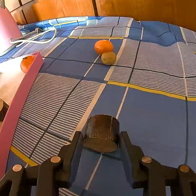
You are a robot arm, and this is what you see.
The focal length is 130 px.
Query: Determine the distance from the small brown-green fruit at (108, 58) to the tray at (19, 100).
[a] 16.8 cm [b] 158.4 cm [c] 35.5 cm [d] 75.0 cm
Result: [a] 16.8 cm
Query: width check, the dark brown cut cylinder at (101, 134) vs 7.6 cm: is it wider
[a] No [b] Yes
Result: [a] No
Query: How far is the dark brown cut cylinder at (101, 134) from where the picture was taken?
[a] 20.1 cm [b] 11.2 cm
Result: [b] 11.2 cm
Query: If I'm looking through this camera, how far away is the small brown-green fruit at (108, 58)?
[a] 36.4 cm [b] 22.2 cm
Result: [b] 22.2 cm
